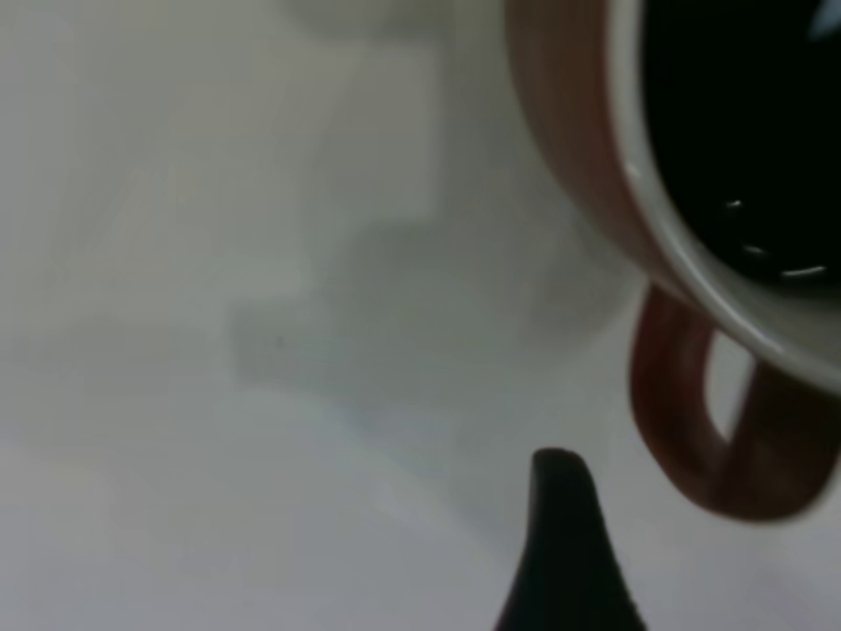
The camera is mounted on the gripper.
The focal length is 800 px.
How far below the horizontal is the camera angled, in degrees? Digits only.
68
